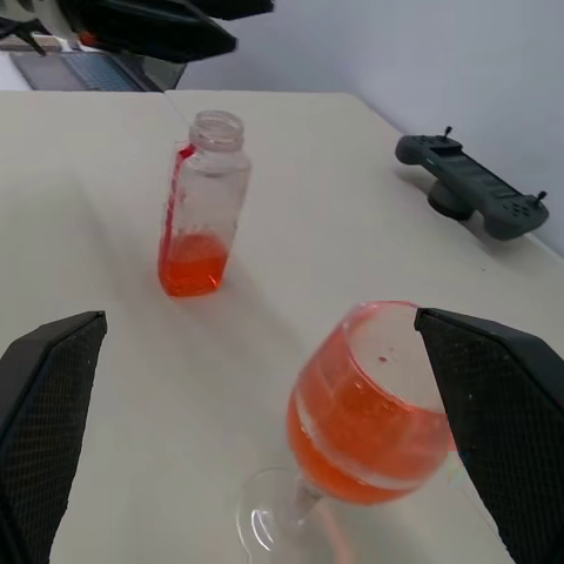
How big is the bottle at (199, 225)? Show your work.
Physical span ≈ 15.6 cm
Opposite edges: (184, 297), (225, 111)
Span in the image = √((225 − 184)² + (297 − 111)²) = 190 px
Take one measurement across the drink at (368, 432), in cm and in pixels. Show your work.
Physical span ≈ 7.2 cm
Opposite edges: (339, 325), (387, 499)
Span in the image = √((387 − 339)² + (499 − 325)²) = 180 px
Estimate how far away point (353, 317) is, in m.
0.185
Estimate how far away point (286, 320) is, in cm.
40.8
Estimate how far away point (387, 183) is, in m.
0.635
